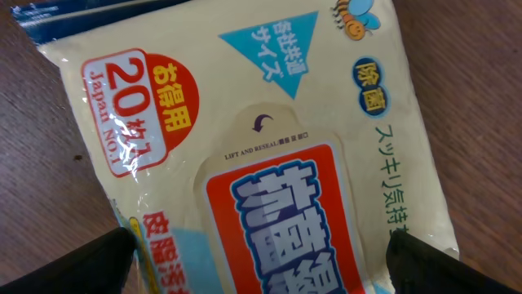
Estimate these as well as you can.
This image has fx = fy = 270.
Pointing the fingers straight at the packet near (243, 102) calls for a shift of 0.5 cm left and 4.8 cm up.
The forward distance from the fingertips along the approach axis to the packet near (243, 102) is 1.2 cm.
